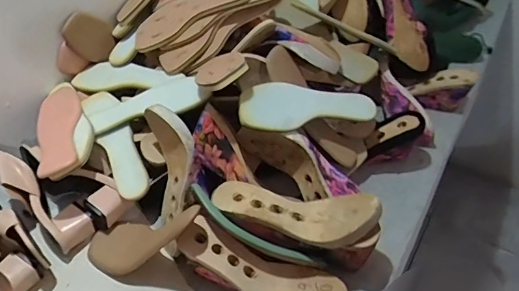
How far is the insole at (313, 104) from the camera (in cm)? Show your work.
Edges: (238, 107), (376, 107)
Physical size ~ 22.5 cm
Size in pixels = 376 - 238 = 138 px
Focal length ~ 430 px
Depth = focal length * physical size / size in pixels = 430 * 22.5 / 138 = 70.1 cm
